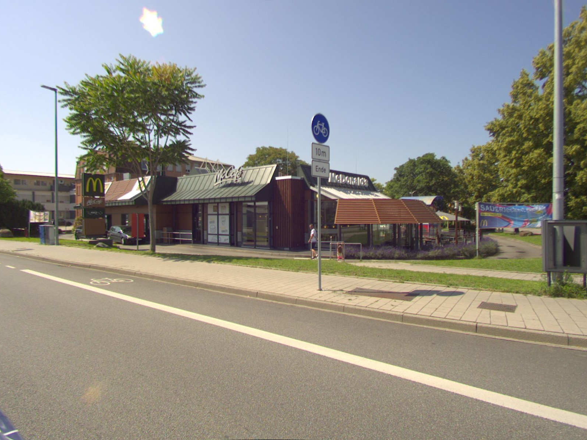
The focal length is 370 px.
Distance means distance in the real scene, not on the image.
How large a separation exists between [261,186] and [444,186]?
32.0 m

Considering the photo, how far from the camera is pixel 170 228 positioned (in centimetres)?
2917

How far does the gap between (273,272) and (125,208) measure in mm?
26632

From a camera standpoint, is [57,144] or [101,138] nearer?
[101,138]

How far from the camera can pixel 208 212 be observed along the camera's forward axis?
27016 mm

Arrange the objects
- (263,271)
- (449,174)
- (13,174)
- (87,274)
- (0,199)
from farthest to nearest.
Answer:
1. (13,174)
2. (449,174)
3. (0,199)
4. (87,274)
5. (263,271)

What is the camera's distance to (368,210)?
21.2 meters

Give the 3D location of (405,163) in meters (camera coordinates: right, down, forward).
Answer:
(15.73, -7.77, 52.72)

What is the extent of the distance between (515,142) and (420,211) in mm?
5981

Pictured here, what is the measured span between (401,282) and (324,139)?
3.46m

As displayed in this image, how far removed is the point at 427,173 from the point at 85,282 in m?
44.0

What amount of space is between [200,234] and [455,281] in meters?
23.1

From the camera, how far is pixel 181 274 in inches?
388

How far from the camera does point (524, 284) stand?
747cm

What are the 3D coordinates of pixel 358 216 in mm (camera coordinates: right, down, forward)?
(3671, -201, 20988)

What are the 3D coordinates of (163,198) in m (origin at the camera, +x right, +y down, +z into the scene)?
(-10.59, -1.67, 29.17)

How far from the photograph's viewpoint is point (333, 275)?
30.1 feet

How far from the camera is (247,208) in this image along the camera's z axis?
25168 millimetres

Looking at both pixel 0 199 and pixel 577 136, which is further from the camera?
pixel 0 199

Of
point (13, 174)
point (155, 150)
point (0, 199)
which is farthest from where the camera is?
point (13, 174)

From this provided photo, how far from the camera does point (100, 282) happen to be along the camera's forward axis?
9.24 meters

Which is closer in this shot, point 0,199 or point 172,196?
point 172,196

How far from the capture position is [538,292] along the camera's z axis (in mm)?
6965
